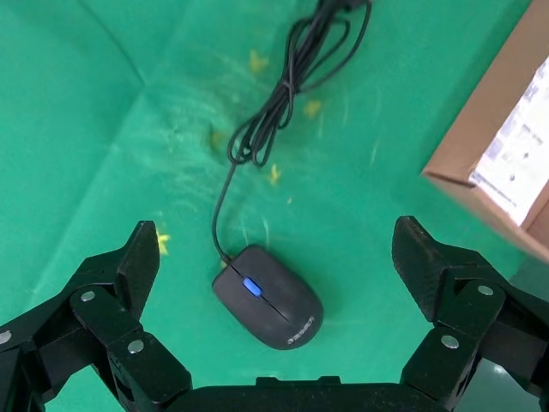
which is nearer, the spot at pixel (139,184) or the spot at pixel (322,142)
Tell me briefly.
The spot at pixel (139,184) is nearer.
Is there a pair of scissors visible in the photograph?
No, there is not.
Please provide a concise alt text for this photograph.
A black wired computer mouse with a bundled cable lies on a green surface between the black jaws of a gripper.
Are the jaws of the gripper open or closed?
Open.
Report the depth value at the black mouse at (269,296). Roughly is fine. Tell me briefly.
Maybe 309 mm.
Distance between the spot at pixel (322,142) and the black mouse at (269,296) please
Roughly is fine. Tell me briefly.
It comes to 132 mm.
